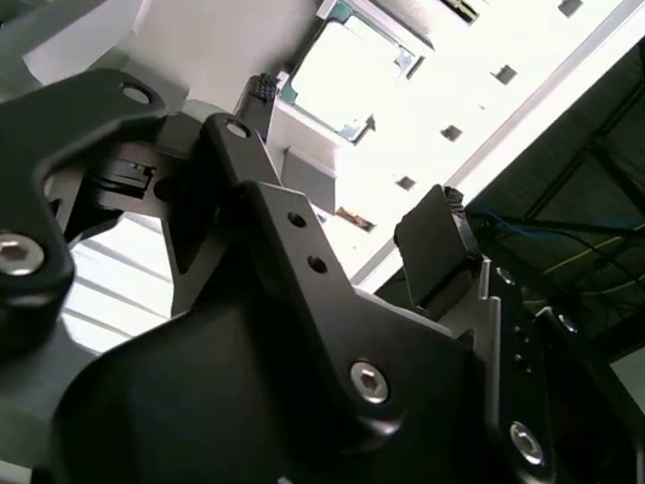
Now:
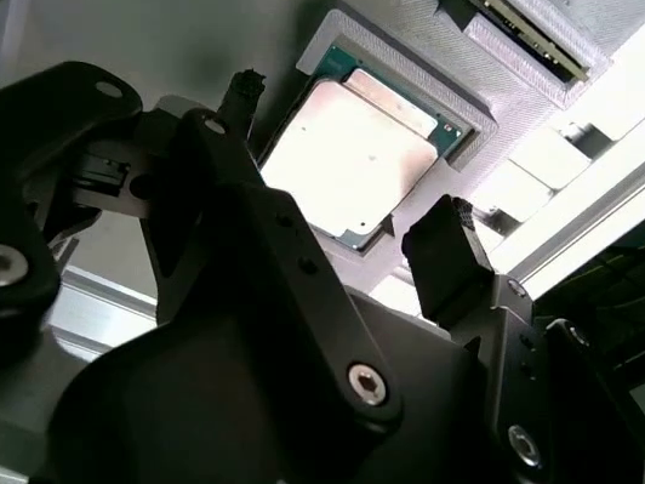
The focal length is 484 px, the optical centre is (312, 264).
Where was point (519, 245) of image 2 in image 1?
[462, 149]
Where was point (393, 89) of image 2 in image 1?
[374, 29]
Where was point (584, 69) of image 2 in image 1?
[477, 15]
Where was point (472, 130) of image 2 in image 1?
[421, 56]
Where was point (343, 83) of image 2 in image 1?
[344, 24]
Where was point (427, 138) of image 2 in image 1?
[394, 61]
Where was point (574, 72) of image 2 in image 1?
[471, 16]
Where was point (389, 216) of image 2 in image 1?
[372, 118]
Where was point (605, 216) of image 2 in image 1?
[518, 127]
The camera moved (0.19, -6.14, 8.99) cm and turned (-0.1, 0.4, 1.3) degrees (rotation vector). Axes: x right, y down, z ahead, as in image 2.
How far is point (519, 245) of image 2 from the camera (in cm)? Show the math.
In image 1: (462, 149)
Lens distortion: small
With the camera's turn undone = (462, 149) rotated by (0.1, -0.4, -1.3) degrees = (456, 145)
Shift in y = 145 − 245 = -100 px
Pixels from centre = 145 − 264 = -119 px
Depth = (focal length × move down − pixels from centre × move ahead) / shift = (484 × (-6.14) − (-119) × 8.99) / (-100) = (-2971.76 − (-1069.81)) / (-100) = -1901.95 / (-100) = 19.0 cm
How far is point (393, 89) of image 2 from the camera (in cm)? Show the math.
In image 1: (374, 29)
Lens distortion: small
With the camera's turn undone = (374, 29) rotated by (0.1, -0.4, -1.3) degrees = (365, 27)
Shift in y = 27 − 89 = -62 px
Pixels from centre = 27 − 264 = -237 px
Depth = (focal length × move down − pixels from centre × move ahead) / shift = (484 × (-6.14) − (-237) × 8.99) / (-62) = (-2971.76 − (-2130.63)) / (-62) = -841.13 / (-62) = 13.6 cm
